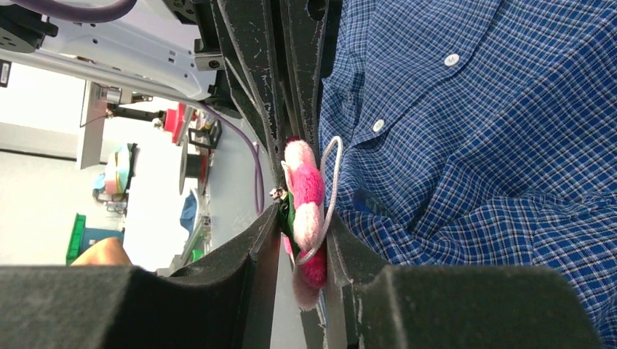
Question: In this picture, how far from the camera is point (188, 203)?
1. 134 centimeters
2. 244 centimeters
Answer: 1.

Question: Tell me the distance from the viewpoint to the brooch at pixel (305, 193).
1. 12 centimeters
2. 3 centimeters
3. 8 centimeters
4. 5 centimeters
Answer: 1.

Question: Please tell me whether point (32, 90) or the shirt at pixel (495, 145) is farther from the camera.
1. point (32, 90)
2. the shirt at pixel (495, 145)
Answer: 1.

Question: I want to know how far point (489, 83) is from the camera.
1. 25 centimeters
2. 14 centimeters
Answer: 1.

